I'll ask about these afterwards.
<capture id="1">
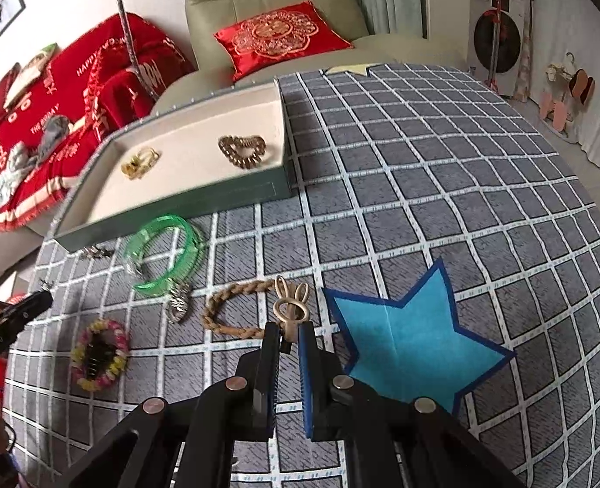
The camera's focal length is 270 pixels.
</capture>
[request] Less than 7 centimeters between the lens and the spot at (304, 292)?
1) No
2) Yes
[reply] 1
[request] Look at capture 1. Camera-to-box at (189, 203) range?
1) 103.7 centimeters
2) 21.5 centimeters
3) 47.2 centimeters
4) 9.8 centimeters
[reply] 2
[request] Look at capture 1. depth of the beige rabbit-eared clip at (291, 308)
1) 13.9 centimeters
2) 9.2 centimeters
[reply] 1
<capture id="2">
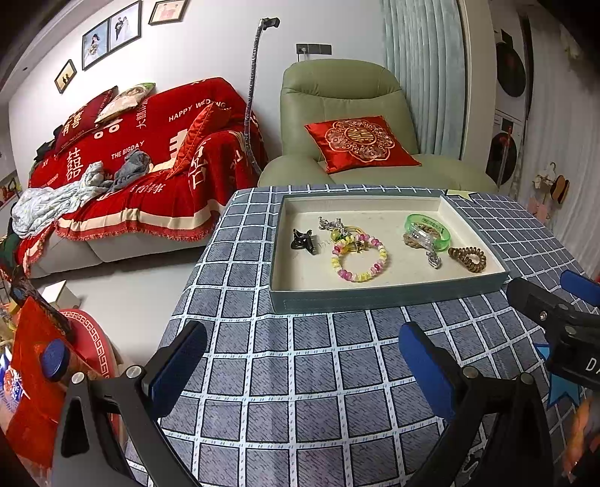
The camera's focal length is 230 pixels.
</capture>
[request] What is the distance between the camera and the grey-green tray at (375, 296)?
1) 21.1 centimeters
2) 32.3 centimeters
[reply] 1
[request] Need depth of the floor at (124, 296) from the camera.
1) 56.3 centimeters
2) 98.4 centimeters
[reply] 2
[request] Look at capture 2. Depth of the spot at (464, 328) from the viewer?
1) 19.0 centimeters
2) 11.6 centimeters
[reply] 1
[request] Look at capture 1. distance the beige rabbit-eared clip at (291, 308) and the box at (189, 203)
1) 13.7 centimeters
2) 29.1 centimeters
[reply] 1
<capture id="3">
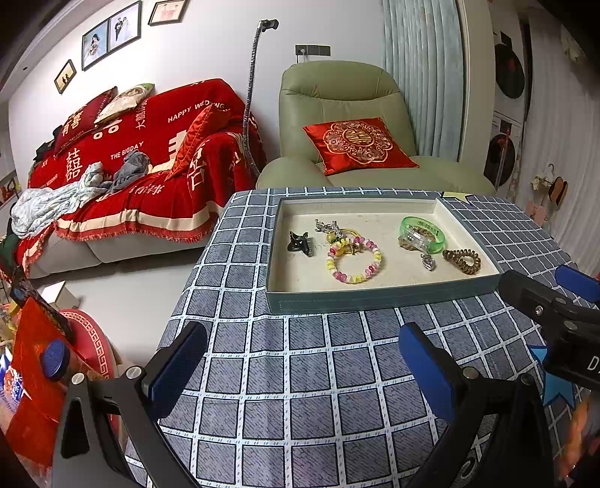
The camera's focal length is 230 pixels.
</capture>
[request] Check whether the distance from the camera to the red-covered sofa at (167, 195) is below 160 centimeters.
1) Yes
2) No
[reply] 1
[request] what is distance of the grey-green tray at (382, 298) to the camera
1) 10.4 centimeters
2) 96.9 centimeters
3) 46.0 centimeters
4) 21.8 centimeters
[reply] 4
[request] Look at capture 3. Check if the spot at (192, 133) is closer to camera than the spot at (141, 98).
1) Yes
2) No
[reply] 1
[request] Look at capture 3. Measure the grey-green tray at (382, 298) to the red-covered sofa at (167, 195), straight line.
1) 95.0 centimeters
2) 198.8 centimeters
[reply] 1
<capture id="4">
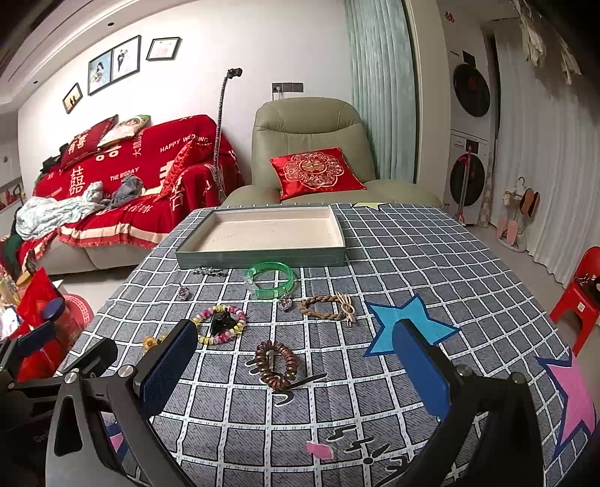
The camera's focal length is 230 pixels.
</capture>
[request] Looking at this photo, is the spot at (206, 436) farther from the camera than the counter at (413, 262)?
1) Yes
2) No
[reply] 2
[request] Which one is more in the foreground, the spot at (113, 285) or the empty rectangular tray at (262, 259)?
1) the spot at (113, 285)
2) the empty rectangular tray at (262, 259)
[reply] 2
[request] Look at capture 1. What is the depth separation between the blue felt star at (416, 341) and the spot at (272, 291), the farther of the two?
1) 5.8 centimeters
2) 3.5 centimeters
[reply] 2
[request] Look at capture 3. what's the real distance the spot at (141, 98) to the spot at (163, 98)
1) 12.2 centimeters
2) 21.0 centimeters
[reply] 2
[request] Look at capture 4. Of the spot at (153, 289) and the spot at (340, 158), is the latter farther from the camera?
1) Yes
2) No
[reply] 1
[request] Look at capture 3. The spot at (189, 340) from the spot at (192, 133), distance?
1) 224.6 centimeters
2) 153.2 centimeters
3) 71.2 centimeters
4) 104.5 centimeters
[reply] 4
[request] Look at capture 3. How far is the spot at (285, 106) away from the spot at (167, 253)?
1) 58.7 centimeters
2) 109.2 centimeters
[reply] 2
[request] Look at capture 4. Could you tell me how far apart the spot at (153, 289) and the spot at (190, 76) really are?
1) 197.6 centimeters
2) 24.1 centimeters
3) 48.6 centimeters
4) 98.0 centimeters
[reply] 1
